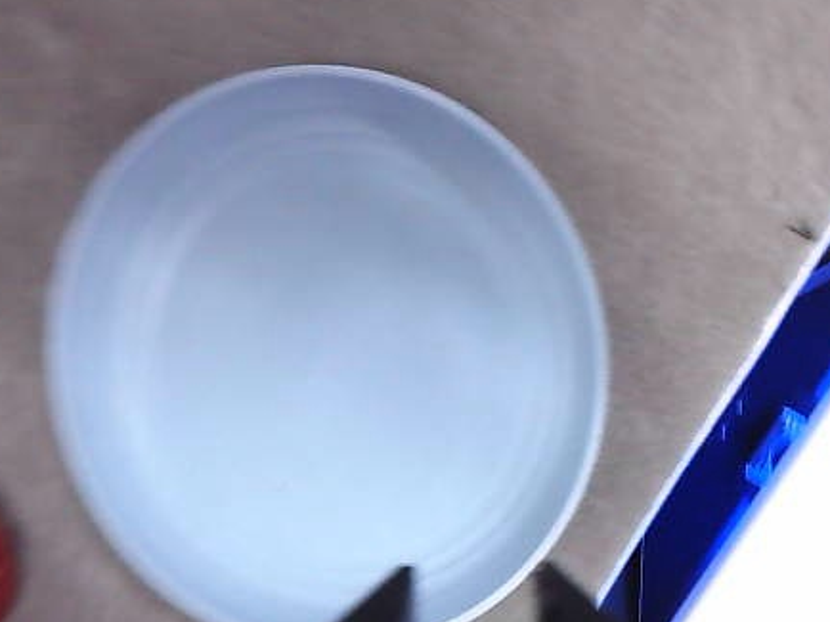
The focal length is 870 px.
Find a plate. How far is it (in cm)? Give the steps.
Location: (327, 330)
Edges: (49, 375), (602, 334)
Size in the image = √((602 − 49)² + (375 − 334)²) = 555 px
True size ≈ 19.9 cm
Distance = focal length × true size ÷ size in the image = 870 × 19.9 ÷ 555 = 31.2 cm
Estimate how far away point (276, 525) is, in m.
0.32
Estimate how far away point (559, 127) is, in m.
0.29
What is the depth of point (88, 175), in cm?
33.3
